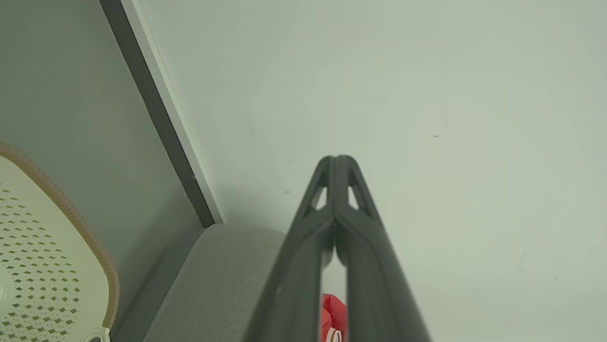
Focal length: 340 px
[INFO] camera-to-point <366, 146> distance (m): 0.615
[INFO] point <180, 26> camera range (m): 0.580
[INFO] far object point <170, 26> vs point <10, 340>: point <170, 26>
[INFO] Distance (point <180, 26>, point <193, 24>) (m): 0.024
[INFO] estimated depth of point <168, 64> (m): 0.625
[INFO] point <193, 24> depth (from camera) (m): 0.576
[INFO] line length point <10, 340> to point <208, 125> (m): 0.435
